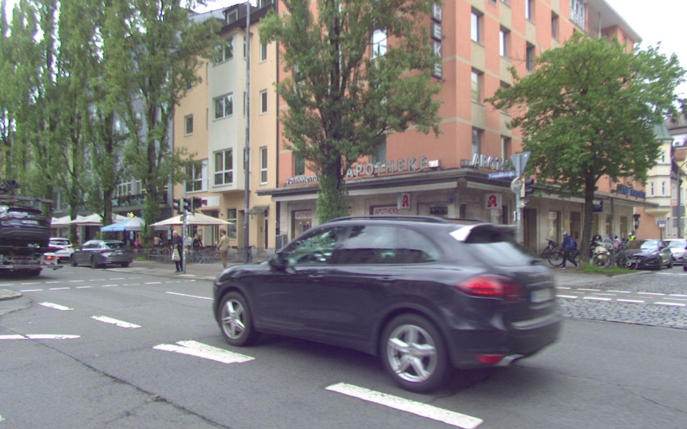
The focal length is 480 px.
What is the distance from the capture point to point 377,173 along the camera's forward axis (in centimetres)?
2546

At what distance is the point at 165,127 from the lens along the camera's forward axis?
102 ft

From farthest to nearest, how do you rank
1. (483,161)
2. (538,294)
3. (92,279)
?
(483,161) > (92,279) > (538,294)

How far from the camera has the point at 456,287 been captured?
13.5 feet

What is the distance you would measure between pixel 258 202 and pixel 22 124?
111ft

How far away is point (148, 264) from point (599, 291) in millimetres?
27932

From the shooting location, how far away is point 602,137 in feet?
56.1

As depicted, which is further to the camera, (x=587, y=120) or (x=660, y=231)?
(x=660, y=231)

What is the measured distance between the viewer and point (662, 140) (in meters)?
17.6

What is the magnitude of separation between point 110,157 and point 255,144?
12173 mm

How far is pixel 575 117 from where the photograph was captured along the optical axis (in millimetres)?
21340

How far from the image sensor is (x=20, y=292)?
13.2 metres

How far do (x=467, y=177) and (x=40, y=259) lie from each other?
16611mm

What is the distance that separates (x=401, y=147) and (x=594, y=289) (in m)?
21.0

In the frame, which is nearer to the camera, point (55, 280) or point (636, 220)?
point (55, 280)

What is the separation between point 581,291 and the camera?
369cm

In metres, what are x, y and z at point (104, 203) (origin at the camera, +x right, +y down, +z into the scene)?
(-18.33, -0.83, 36.78)

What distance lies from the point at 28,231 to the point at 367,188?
14513 mm

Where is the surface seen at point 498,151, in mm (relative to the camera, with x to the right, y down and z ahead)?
(8124, -3213, 25064)

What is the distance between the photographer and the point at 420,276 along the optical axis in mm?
4389

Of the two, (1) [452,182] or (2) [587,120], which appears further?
(1) [452,182]

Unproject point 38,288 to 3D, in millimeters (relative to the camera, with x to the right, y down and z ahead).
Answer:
(-9142, 2153, 14346)

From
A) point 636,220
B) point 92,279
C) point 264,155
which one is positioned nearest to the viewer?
point 92,279
